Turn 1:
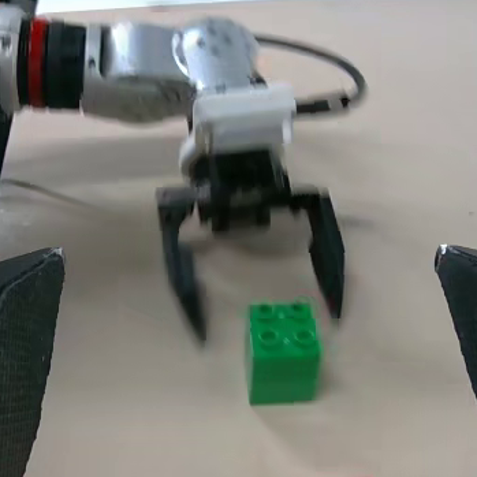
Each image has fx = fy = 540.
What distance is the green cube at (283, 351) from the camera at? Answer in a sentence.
In camera coordinates, the green cube at (283, 351) has a depth of 0.226 m.
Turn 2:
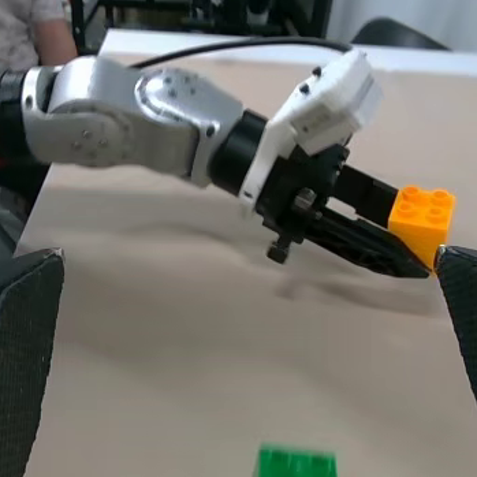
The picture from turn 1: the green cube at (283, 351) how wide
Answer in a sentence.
The width across the green cube at (283, 351) works out to 0.031 m.
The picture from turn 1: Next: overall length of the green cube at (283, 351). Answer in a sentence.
The object referred to as the green cube at (283, 351) is roughly 0.046 m long.
